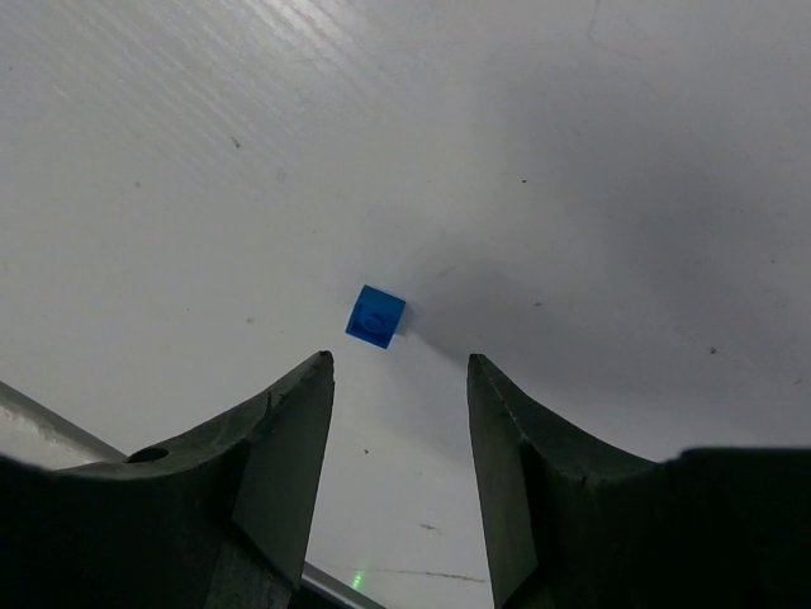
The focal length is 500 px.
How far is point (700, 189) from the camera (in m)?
0.13
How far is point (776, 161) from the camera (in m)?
0.12
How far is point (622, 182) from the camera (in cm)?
13.5
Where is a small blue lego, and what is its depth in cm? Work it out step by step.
Pixel: (375, 316)
Edges: (366, 340), (385, 293)
Apparent span = sqrt((385 - 366)^2 + (340 - 293)^2) = 51 px
Actual span: about 1.8 cm
Distance from the camera = focal length * actual span / apparent span = 500 * 1.8 / 51 = 17.6 cm
